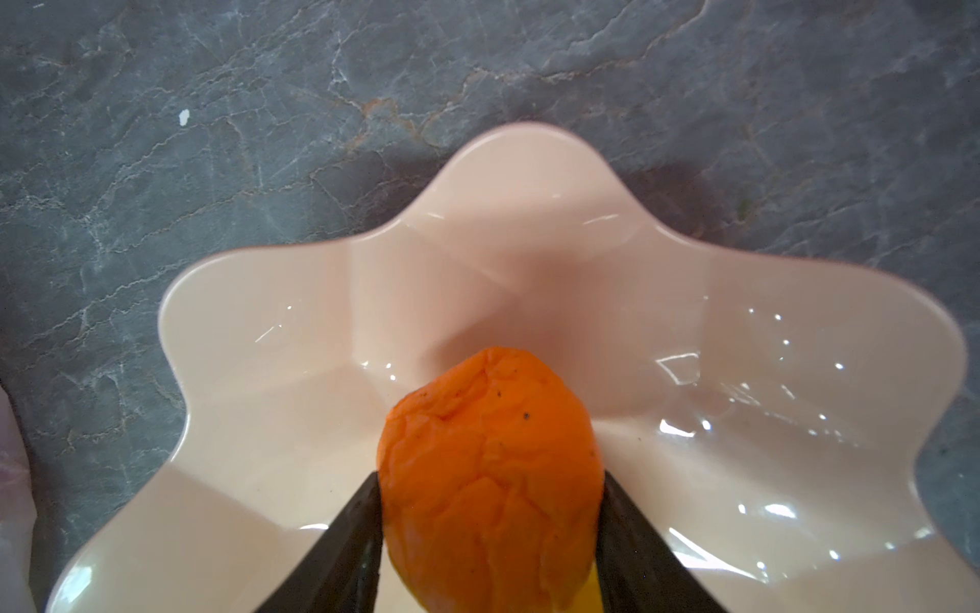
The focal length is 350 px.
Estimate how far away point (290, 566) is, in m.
0.132
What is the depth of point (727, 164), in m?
0.142
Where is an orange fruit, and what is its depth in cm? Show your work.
Pixel: (491, 473)
Edge pixels: (380, 480), (603, 480)
Apparent size = 603 - 380 = 223 px
Actual size ≈ 5.4 cm
Depth = focal length · actual size / apparent size = 350 · 5.4 / 223 = 8.5 cm
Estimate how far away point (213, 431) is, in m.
0.112
